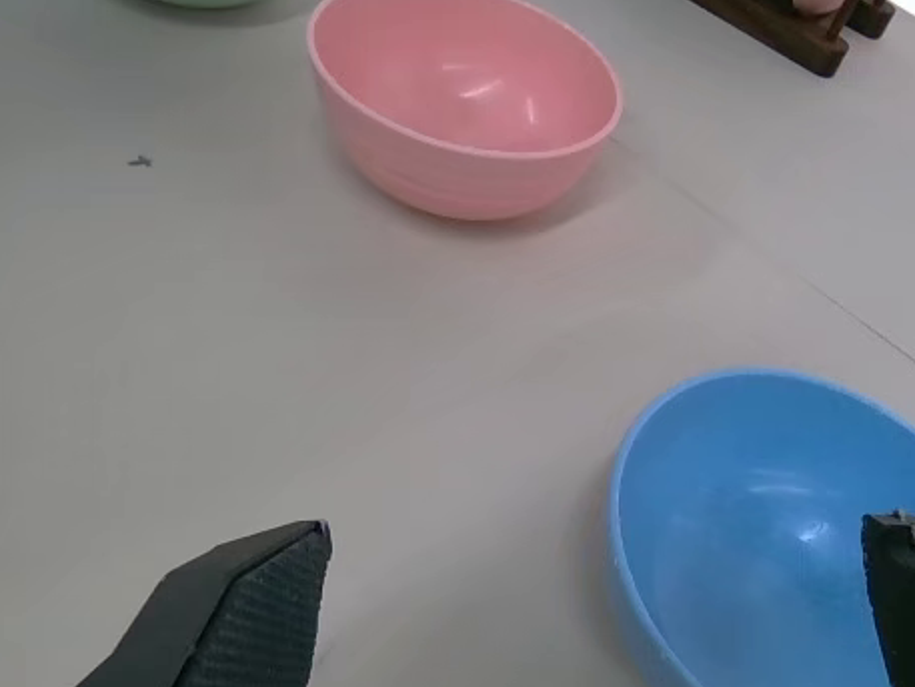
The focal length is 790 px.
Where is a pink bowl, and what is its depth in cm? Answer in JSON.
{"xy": [469, 101], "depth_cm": 38.0}
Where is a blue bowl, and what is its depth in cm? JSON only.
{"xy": [749, 471], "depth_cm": 26.9}
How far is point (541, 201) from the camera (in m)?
0.33
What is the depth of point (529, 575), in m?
0.26
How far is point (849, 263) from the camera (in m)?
0.42
